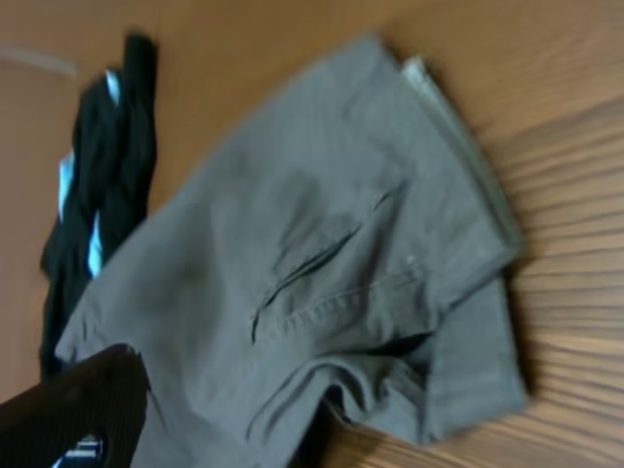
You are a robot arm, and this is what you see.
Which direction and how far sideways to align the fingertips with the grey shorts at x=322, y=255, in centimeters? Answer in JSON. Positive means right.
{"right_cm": -4.2}
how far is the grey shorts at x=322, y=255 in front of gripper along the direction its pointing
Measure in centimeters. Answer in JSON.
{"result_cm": 20.6}
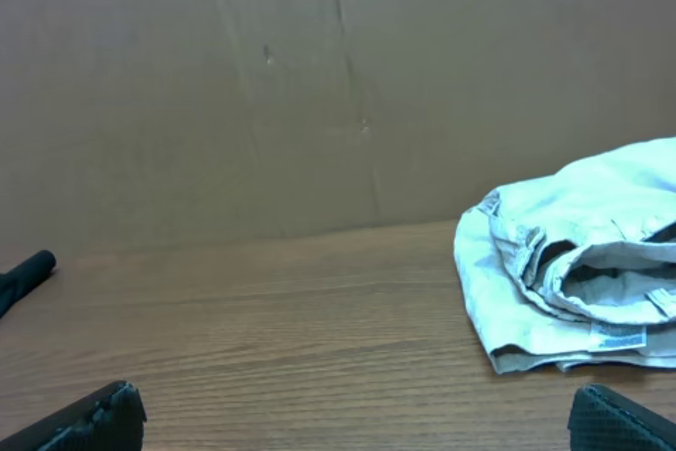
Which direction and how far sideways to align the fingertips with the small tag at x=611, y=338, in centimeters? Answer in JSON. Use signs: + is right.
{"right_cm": 18.3}
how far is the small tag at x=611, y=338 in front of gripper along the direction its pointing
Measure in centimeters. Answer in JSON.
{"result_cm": 19.8}
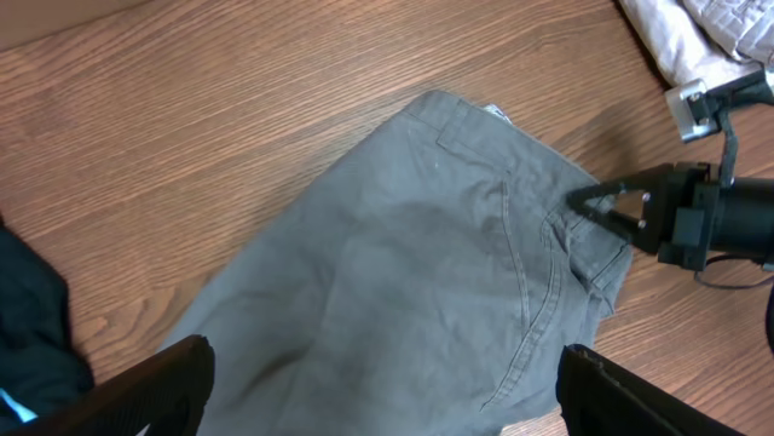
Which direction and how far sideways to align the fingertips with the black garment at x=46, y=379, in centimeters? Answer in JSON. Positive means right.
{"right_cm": -27.3}
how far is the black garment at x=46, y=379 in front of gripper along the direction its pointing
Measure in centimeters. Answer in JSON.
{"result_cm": 15.1}
